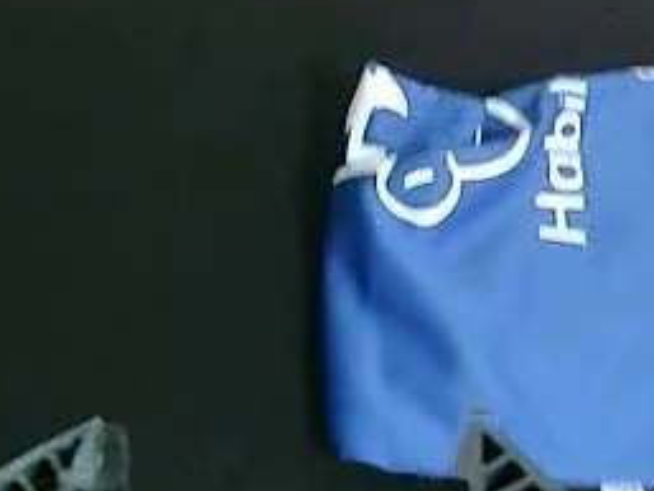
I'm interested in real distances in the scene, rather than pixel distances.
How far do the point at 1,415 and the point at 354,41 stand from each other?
21.1 cm

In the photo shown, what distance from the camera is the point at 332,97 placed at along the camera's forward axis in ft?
1.512

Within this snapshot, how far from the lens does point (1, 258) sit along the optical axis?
0.401 meters

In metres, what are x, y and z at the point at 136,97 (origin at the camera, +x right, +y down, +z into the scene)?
(-0.074, -0.058, 0.445)

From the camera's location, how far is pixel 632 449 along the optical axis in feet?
1.289

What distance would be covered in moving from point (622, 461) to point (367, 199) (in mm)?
121

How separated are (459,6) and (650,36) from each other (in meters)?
0.081

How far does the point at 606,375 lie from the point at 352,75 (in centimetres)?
15.6

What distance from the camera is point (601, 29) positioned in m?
0.501

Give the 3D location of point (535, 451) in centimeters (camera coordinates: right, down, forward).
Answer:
(6.8, 6.8, 38.3)

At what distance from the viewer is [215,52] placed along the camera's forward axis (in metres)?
0.461

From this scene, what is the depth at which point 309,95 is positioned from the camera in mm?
460

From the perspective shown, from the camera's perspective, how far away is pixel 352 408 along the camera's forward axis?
1.249 feet

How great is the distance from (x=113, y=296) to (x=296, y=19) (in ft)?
0.483

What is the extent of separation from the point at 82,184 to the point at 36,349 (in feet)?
0.226

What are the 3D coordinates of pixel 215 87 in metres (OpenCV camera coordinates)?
(-0.044, -0.062, 0.453)

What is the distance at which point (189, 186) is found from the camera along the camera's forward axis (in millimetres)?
430

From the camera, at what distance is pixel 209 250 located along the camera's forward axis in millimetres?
418
